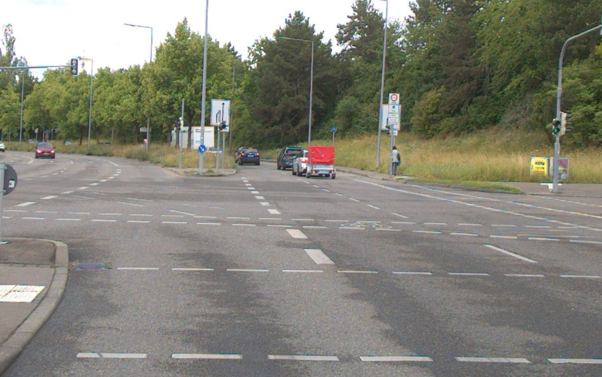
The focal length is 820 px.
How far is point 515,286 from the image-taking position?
31.2 feet

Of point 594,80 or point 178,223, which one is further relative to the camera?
point 594,80

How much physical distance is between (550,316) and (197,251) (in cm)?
536

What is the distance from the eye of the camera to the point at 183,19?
62.4 meters

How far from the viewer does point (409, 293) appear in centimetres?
878

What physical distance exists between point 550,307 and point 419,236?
20.2ft

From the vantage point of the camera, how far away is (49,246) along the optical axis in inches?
425

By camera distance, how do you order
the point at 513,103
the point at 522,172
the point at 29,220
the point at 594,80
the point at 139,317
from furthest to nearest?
the point at 513,103 → the point at 594,80 → the point at 522,172 → the point at 29,220 → the point at 139,317

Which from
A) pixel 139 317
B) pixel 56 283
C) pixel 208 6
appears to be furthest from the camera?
pixel 208 6

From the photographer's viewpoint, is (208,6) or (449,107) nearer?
(208,6)

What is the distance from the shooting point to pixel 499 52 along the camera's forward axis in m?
62.6

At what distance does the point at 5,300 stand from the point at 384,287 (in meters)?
3.98

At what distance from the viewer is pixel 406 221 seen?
1772 centimetres

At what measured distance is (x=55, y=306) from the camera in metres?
7.49

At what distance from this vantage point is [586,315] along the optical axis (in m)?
7.96

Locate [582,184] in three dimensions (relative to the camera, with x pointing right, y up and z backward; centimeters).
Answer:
(1244, 20, -3754)

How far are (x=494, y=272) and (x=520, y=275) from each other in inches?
18.5

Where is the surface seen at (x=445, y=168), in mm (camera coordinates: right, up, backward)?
(7823, 1038, -45589)

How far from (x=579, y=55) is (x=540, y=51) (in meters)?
4.94

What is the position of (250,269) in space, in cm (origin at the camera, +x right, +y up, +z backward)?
(-63, -95, -1017)

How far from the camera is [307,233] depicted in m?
14.9

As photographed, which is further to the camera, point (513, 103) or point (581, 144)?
point (513, 103)

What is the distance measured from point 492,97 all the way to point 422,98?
30.7ft
